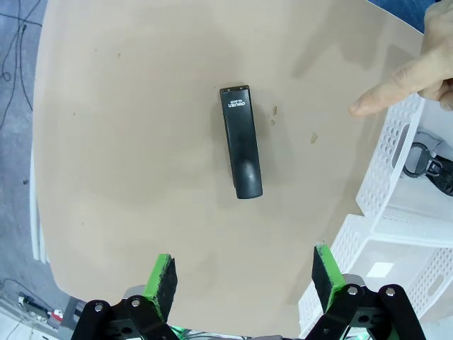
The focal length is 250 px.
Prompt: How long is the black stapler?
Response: 4.6 inches

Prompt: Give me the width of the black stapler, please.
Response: 1.1 inches

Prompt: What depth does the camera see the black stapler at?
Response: 9.8 inches

